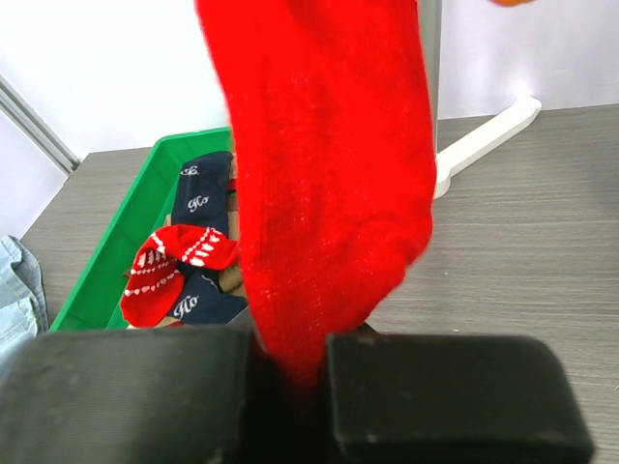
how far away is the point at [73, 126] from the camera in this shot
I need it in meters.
0.713m
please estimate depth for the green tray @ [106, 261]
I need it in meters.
0.473m
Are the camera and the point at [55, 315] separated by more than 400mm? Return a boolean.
true
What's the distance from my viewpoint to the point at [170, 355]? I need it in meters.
0.033m
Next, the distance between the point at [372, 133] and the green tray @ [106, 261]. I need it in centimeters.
46.4cm
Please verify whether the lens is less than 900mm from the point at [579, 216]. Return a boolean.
true
